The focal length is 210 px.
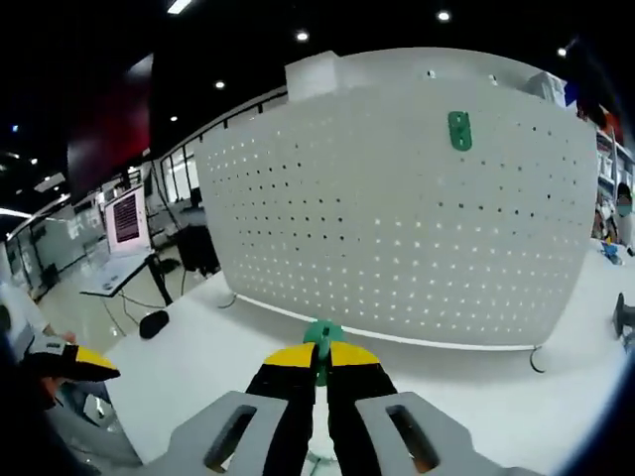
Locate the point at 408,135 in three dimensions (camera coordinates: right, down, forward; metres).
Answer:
(0.096, -0.121, 0.193)

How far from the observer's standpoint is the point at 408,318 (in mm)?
288

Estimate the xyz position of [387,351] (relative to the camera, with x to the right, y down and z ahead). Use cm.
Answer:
(10.8, 17.2, 29.7)

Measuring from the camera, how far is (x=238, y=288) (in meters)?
0.47

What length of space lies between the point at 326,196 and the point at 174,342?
42.9 cm

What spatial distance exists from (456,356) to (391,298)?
157 mm

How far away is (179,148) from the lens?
4.56 metres

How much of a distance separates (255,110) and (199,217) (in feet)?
8.20

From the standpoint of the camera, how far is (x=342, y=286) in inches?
12.61

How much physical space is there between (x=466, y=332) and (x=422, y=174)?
0.815 feet

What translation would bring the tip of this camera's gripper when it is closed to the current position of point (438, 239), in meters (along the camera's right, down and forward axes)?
(0.130, -0.063, 0.097)

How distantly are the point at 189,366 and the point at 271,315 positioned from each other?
207 millimetres

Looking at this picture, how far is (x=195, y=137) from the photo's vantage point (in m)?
4.23

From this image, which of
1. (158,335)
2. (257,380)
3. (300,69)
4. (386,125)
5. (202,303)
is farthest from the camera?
(300,69)

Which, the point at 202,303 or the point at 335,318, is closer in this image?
the point at 335,318

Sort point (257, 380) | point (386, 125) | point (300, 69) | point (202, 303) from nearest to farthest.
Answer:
1. point (257, 380)
2. point (386, 125)
3. point (202, 303)
4. point (300, 69)

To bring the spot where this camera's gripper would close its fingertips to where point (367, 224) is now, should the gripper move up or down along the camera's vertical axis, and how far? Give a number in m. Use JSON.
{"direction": "up", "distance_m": 0.082}

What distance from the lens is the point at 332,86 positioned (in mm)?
2001

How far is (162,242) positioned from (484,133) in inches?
188.03

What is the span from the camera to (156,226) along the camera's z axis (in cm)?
367.5

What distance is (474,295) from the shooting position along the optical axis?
0.22 metres

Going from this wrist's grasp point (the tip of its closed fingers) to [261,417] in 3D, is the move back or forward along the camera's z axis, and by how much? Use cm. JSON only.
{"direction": "back", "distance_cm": 8.3}

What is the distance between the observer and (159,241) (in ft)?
11.16

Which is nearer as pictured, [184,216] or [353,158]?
[353,158]

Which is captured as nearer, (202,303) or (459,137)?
(459,137)

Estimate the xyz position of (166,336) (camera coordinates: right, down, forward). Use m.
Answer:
(-0.353, 0.208, 0.349)

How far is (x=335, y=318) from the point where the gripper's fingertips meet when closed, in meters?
0.24
